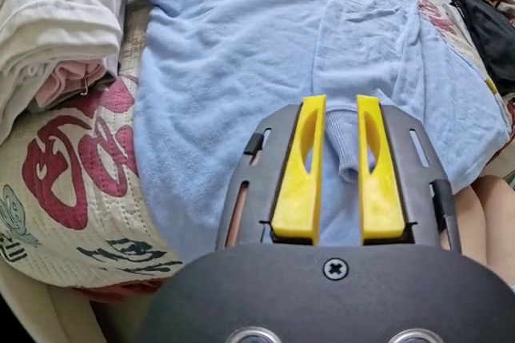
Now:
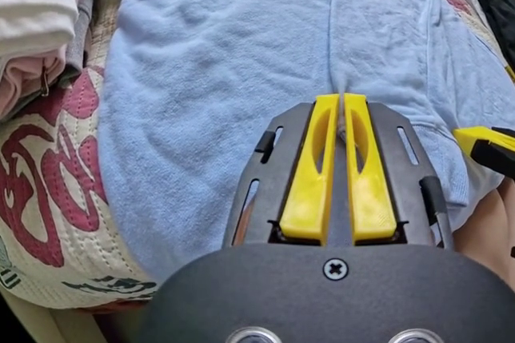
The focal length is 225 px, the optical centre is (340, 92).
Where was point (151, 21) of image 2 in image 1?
[175, 42]
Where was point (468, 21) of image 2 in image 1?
[450, 40]
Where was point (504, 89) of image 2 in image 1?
[481, 99]
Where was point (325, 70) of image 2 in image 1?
[310, 82]
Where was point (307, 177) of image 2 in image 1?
moved
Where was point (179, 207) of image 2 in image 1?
[195, 176]
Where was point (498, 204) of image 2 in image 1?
[475, 202]
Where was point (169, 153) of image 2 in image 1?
[190, 137]
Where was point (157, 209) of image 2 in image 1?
[178, 177]
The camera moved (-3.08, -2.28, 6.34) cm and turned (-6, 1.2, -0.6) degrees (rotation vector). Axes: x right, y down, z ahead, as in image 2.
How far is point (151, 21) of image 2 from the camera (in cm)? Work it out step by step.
Same point in image 1: (175, 42)
Lens distortion: too large to triangulate
Depth by eye ≈ 19.3 cm
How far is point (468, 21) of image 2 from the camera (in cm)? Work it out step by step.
Same point in image 1: (450, 40)
Lens distortion: too large to triangulate
Depth by eye ≈ 58.5 cm
